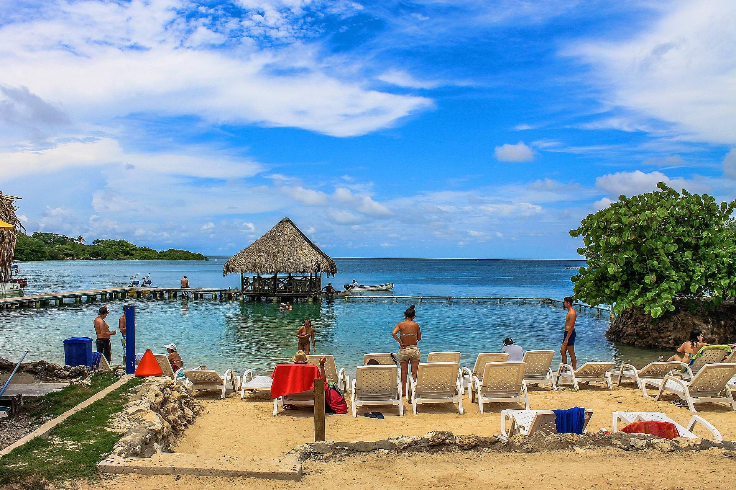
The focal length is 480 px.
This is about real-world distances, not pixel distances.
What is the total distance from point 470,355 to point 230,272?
1901 cm

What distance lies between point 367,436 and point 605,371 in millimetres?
5496

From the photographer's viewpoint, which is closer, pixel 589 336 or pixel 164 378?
pixel 164 378

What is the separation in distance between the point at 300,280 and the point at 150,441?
2676 cm

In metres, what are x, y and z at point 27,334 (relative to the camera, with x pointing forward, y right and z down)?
(17.52, -12.55, 3.31)

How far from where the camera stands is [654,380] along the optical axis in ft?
27.7

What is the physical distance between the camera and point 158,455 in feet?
15.1

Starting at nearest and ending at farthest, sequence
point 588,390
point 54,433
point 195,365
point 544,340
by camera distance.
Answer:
point 54,433 < point 588,390 < point 195,365 < point 544,340

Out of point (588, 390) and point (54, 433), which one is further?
point (588, 390)

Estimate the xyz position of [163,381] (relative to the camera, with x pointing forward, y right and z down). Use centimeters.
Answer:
(739, -318, 213)

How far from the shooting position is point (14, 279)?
111 feet

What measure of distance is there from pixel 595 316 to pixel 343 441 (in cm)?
2429

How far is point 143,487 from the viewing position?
4.00 metres

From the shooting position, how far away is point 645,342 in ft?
51.8

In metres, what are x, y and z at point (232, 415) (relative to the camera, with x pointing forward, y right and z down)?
(7.49, -2.13, 2.70)

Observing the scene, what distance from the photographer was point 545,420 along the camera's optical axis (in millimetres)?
5074

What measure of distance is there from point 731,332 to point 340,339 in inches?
498

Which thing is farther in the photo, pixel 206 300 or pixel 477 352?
pixel 206 300

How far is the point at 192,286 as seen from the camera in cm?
5712

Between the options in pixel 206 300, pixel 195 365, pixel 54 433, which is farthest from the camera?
pixel 206 300

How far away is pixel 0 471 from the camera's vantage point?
4168mm

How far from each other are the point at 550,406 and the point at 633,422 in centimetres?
199

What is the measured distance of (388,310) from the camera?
27625mm
